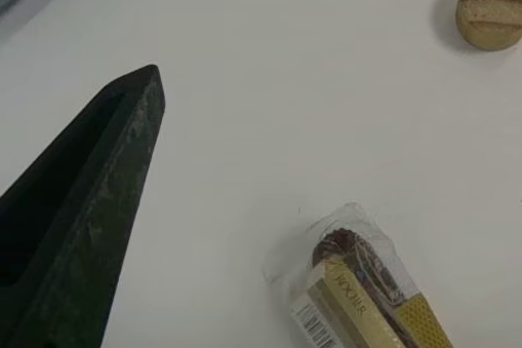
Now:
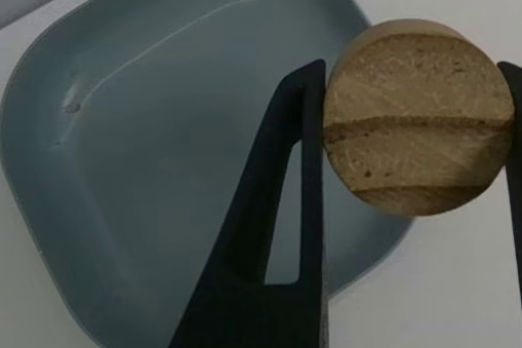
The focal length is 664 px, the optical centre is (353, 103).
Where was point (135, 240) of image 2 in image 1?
out of view
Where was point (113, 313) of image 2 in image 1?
out of view
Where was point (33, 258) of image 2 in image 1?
out of view
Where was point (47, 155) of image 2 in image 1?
out of view
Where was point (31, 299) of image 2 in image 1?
out of view
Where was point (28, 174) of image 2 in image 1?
out of view
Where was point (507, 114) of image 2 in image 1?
on the gripper
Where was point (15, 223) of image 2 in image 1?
out of view
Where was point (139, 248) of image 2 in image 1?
out of view
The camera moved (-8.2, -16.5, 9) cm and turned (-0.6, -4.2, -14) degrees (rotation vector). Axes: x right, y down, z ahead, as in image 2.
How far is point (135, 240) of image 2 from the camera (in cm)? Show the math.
Same point in image 1: out of view, so can't triangulate
Depth: about 24.2 cm
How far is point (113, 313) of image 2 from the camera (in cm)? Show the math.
Same point in image 1: out of view, so can't triangulate
Depth: about 22.9 cm
